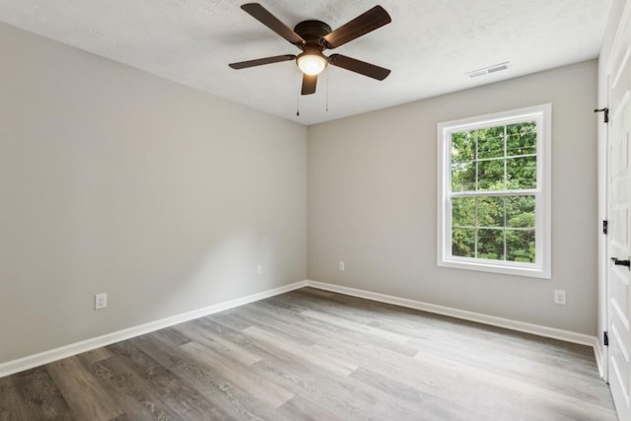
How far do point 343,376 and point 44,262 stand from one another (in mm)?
2446

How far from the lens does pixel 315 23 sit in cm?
219

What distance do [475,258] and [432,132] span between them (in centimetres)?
150

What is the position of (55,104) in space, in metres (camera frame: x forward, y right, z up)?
(2.50, -2.06, 0.85)

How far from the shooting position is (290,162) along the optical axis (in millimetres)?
4641

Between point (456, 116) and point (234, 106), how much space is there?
2594 mm

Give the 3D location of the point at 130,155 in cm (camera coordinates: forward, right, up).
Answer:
(294, -173, 52)

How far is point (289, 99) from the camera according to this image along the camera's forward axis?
3744 millimetres

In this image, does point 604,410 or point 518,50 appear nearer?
point 604,410

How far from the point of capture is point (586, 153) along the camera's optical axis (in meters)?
2.76

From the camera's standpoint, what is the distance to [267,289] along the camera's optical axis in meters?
4.28

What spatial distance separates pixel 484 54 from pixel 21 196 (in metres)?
3.82

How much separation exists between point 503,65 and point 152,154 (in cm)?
340

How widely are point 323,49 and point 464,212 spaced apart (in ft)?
7.84

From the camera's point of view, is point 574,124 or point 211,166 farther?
point 211,166

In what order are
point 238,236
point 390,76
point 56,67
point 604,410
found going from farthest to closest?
1. point 238,236
2. point 390,76
3. point 56,67
4. point 604,410

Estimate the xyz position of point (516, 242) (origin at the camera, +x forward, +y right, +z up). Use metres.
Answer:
(3.19, 2.03, -0.32)

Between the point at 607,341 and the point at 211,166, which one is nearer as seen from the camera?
the point at 607,341

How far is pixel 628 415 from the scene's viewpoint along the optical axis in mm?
1489

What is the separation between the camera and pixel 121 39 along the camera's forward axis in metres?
2.48

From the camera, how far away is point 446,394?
2.03 metres

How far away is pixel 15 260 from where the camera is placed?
7.61 ft

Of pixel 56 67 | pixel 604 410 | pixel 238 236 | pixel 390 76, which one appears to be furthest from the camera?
pixel 238 236
